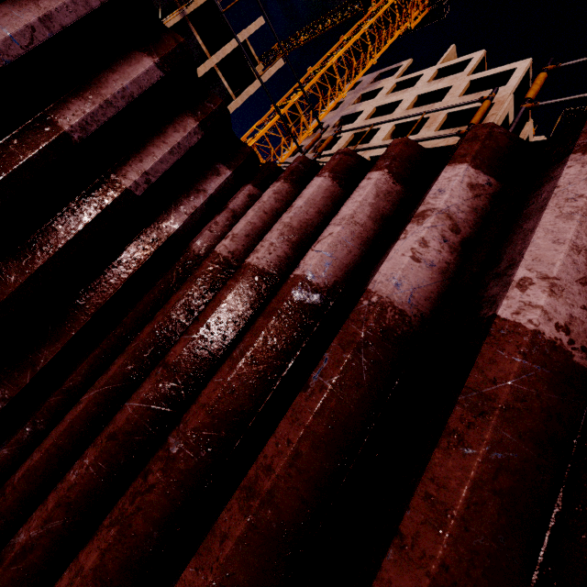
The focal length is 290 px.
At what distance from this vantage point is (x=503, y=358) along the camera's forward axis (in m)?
0.88

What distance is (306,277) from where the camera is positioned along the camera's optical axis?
1.61 m

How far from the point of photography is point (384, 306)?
1234 mm

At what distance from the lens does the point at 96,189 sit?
2.34 meters

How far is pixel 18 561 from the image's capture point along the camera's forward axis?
55.3 inches

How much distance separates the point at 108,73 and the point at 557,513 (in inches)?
133

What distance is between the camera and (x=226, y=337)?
180cm

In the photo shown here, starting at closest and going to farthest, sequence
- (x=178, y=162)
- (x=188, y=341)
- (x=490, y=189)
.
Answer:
(x=490, y=189)
(x=188, y=341)
(x=178, y=162)

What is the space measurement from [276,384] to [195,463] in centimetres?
48

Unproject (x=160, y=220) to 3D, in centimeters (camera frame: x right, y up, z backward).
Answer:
(-122, 67, -271)

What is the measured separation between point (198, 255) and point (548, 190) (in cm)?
241

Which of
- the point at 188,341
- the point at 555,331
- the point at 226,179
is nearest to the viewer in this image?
the point at 555,331

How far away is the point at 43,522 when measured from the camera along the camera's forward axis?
1458 mm

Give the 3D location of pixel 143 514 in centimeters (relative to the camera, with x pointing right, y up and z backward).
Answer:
(-63, -92, -123)

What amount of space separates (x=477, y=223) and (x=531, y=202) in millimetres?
210

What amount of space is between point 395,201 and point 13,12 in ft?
8.78

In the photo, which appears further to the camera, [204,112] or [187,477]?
[204,112]

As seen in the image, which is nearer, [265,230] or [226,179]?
[265,230]

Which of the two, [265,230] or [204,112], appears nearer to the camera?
[265,230]

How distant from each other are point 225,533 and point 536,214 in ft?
5.37

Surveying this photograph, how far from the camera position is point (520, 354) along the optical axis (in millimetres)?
869

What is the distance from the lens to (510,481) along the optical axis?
2.49 ft

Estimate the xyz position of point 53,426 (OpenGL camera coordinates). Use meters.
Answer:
(-1.77, -0.98, -2.17)
